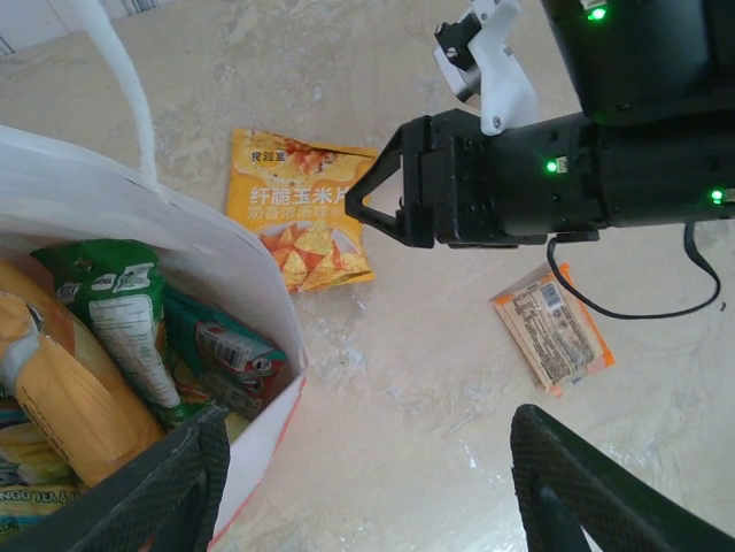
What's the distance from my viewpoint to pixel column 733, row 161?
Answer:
Its depth is about 16 centimetres.
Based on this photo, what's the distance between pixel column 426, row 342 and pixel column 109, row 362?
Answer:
Looks like 25 centimetres.
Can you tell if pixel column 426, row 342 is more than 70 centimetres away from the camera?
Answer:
no
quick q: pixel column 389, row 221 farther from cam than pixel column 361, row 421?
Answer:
no
